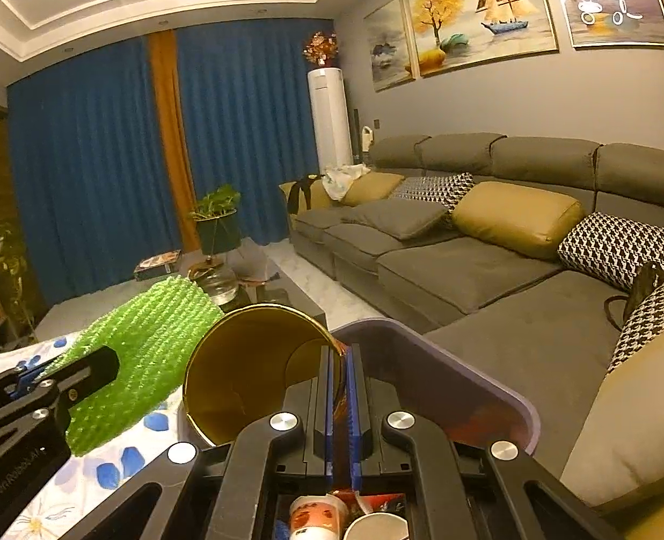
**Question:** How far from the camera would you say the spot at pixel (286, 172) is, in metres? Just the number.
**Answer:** 3.343

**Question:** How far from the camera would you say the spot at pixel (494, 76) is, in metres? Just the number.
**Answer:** 1.609

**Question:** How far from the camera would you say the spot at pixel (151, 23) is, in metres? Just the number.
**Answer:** 2.091

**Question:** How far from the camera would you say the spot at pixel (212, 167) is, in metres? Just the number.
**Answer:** 3.033

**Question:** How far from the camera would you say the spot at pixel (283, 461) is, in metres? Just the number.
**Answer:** 0.068

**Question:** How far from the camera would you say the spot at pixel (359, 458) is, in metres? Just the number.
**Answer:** 0.068

